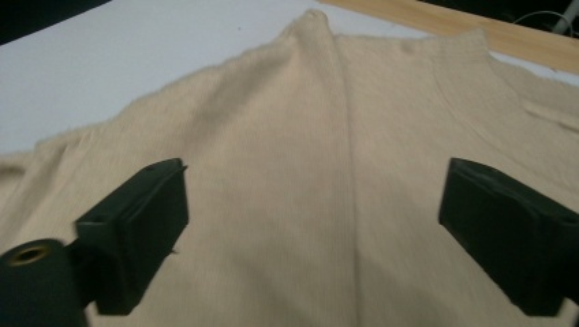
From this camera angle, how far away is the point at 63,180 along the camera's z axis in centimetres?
14.9

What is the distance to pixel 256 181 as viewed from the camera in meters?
0.149

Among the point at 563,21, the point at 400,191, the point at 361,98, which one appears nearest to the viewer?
the point at 400,191

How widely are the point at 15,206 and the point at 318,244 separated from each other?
145 millimetres

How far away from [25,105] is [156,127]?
0.413ft

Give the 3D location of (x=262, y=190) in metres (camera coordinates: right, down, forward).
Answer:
(-0.013, 0.013, 0.146)

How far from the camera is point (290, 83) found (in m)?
0.192

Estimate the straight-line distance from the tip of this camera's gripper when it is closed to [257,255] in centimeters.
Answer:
4.1

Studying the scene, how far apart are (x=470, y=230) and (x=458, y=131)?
102 mm

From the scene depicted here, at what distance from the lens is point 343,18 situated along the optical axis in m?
0.272

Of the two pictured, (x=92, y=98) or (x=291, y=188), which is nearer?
(x=291, y=188)

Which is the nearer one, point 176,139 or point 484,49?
point 176,139

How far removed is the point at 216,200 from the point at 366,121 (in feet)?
0.314

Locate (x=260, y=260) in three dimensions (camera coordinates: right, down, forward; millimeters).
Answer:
(-12, 41, 124)

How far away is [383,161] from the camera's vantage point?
15.5 cm

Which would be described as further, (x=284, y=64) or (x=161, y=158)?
(x=284, y=64)

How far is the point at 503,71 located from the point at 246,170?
18.0 centimetres

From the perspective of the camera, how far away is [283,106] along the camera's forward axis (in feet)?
0.592

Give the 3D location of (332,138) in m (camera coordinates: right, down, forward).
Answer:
(0.024, -0.014, 0.165)

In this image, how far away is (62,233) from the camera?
0.127 metres

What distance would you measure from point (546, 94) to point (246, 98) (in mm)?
183

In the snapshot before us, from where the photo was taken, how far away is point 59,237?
0.124 m

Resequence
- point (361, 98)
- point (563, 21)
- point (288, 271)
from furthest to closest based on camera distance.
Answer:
1. point (563, 21)
2. point (361, 98)
3. point (288, 271)

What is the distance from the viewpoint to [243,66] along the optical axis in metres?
0.186

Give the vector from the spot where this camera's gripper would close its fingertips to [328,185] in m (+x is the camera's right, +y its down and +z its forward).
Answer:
(0.011, 0.005, 0.034)

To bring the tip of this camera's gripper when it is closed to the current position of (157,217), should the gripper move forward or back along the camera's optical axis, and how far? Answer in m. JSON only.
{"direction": "back", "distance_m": 0.037}

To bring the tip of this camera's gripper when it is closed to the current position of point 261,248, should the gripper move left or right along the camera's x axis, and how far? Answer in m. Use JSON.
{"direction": "left", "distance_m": 0.021}
